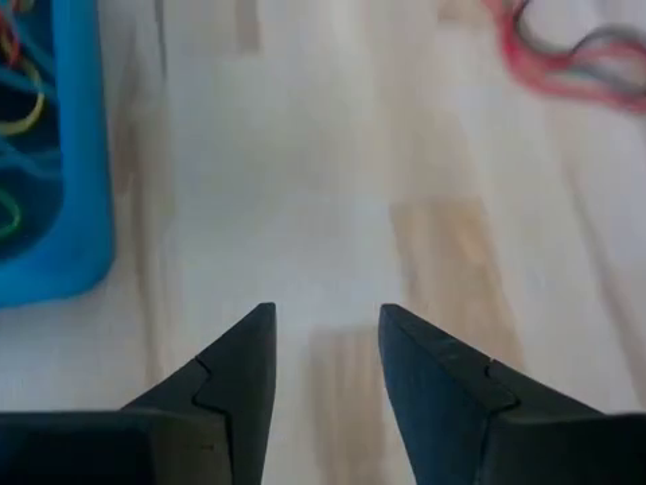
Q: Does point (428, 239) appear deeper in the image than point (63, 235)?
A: yep
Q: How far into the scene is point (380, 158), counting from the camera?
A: approx. 19.4 centimeters
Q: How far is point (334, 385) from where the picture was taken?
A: approx. 16.3 centimeters
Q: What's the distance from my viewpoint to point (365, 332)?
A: approx. 17.1 centimeters
